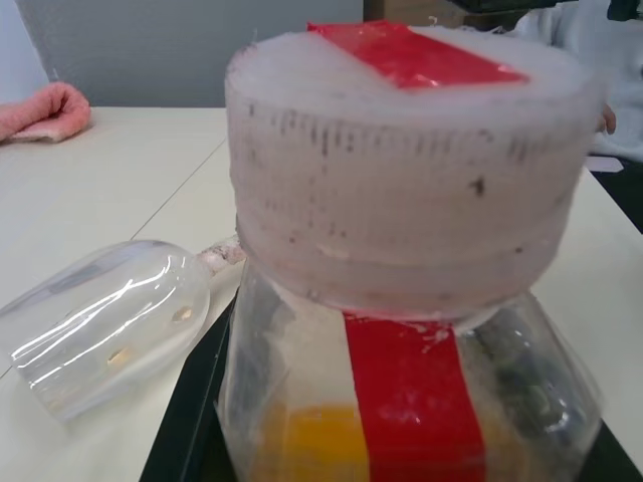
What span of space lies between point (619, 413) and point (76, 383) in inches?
9.70

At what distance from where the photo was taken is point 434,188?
0.291 ft

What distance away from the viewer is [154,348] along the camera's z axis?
0.193 m

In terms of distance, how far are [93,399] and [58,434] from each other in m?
0.028

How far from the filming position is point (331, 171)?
83 millimetres

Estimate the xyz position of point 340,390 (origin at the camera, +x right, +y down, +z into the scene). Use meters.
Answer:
(0.003, 0.024, 0.066)

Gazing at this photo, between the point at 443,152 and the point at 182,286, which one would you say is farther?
the point at 182,286

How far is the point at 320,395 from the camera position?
65mm

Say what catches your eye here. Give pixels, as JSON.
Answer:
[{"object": "wine glass", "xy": [105, 321]}, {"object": "bottle", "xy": [402, 332]}]

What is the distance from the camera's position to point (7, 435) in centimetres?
18.6

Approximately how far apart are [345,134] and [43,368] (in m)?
0.167

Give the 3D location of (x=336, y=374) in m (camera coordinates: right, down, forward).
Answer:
(0.002, 0.023, 0.069)

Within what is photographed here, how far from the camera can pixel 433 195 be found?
0.089 m

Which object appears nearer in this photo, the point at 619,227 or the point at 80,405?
the point at 80,405

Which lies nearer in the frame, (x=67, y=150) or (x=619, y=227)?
(x=619, y=227)

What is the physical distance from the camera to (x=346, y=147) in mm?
83

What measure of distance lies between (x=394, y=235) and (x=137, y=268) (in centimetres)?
14.8

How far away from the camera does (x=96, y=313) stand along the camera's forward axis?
0.178 m
